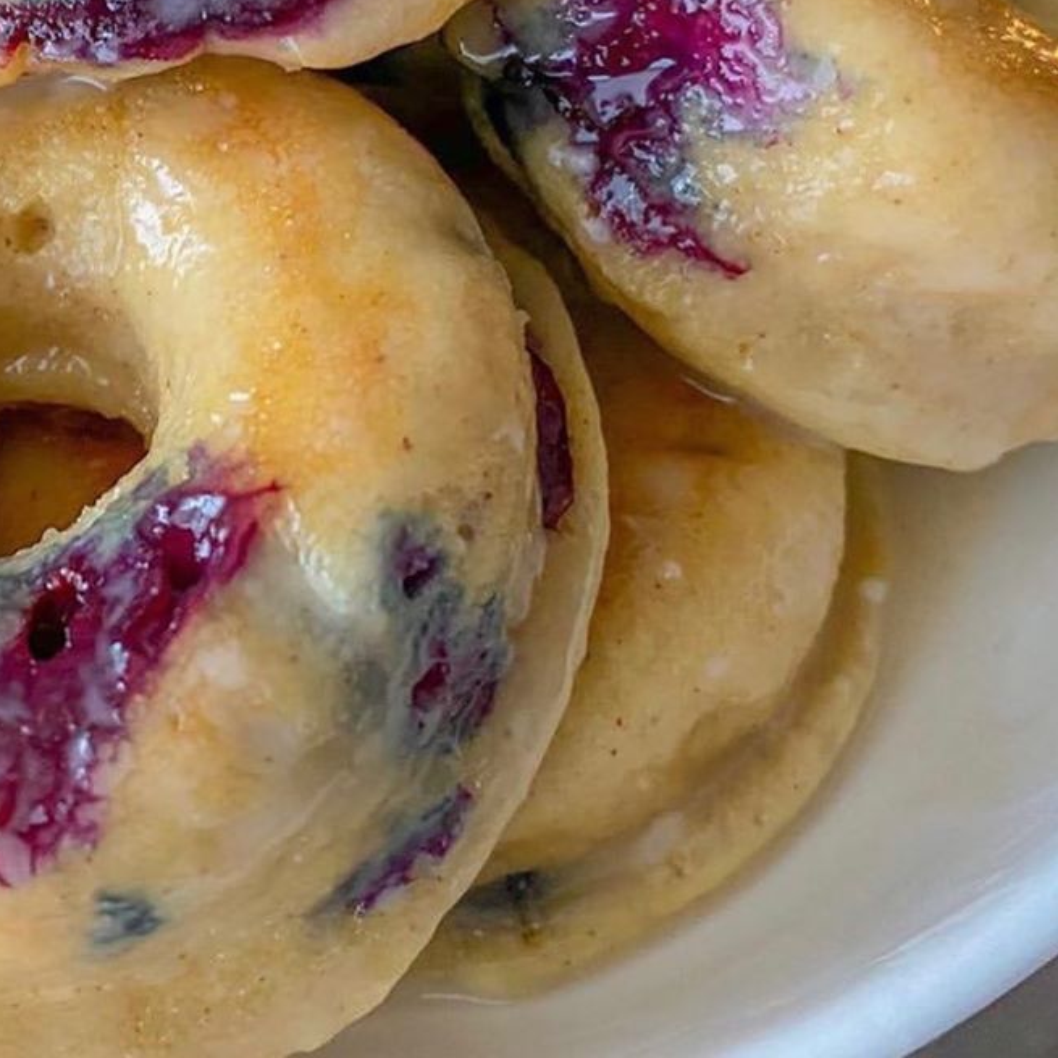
Prompt: Camera-to-blueberry donut at x=679, y=677 range? Answer in inches. Reply in plain English.
Response: The blueberry donut at x=679, y=677 sits about 9.3 inches away.

Prompt: Measure point x=856, y=138 to the blueberry donut at x=679, y=677, straight line. Answer in inches. Reply in plain English.
Response: Somewhere around 1.7 inches.

Prompt: Could you estimate how far point x=961, y=724 is from the camera? Answer in inches. Reply in plain English.
Response: 9.6 inches from the camera.

